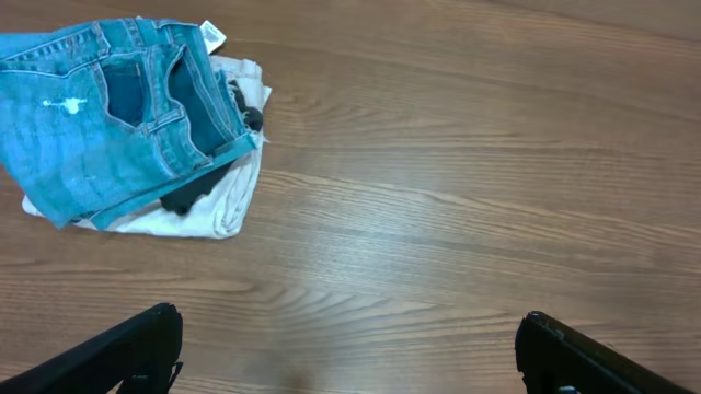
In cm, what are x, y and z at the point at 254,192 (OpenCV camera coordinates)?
(-13.9, -0.9, 50.2)

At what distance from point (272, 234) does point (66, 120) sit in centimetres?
26.4

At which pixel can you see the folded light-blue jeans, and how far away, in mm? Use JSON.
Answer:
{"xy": [110, 109], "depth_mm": 391}

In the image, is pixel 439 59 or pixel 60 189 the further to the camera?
pixel 439 59

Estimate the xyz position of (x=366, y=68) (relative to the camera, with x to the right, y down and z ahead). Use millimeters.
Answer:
(21, -210, 572)

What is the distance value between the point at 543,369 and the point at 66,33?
0.525 m

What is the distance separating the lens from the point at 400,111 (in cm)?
56.2

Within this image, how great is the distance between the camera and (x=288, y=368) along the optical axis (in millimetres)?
456

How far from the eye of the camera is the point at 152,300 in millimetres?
453

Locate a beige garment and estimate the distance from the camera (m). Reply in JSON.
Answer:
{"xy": [214, 208], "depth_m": 0.446}

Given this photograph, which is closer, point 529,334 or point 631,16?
point 529,334

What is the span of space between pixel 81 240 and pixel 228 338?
23.0 cm

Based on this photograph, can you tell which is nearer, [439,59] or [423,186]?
[423,186]

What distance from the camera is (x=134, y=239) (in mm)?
466

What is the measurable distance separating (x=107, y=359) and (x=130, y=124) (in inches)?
15.56

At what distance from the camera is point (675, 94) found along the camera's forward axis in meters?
0.643

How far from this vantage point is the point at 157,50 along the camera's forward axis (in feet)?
1.310

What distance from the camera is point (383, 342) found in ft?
1.571

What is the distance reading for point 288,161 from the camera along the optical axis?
0.519 metres
